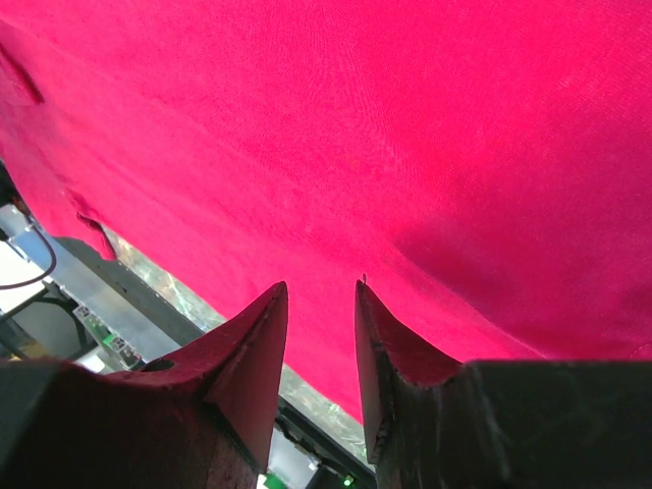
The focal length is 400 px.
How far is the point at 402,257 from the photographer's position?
17.3 cm

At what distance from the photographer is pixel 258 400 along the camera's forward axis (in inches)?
3.85

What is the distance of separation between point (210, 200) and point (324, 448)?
1.053 ft

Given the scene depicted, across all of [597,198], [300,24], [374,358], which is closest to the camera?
[374,358]

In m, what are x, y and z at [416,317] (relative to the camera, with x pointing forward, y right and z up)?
(0.194, 0.040, -0.036)

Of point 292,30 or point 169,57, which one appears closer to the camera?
point 292,30

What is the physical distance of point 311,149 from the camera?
0.535 feet

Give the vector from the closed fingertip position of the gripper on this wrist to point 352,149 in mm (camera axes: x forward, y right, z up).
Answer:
(1, 12, 53)

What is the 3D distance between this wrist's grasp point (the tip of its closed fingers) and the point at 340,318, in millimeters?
95

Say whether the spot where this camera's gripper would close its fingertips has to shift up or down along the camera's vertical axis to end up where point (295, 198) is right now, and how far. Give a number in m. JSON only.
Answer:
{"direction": "up", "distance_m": 0.040}

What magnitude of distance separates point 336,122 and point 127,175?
214 millimetres

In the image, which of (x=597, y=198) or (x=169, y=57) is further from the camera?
(x=169, y=57)

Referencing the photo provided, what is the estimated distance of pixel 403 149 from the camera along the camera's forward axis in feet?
0.45

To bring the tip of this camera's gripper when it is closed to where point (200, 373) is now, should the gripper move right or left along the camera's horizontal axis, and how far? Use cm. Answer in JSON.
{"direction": "left", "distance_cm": 1.8}

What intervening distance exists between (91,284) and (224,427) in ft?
2.34

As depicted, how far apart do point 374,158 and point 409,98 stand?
2.8 centimetres

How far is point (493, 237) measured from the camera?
0.14 m

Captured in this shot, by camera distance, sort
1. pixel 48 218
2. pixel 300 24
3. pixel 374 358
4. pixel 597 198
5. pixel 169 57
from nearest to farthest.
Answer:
1. pixel 374 358
2. pixel 597 198
3. pixel 300 24
4. pixel 169 57
5. pixel 48 218

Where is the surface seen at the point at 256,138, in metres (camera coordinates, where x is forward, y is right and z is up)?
(0.180, -0.035, 0.047)

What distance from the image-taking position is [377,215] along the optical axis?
165 mm

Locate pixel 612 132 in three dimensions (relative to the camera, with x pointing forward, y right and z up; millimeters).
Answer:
(97, 68, 27)

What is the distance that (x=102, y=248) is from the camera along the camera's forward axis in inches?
18.26

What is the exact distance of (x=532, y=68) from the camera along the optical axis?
9.9 centimetres

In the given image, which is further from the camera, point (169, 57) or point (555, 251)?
point (169, 57)

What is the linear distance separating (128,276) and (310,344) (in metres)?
0.31

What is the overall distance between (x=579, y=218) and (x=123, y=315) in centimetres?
70.9

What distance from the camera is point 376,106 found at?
0.13m
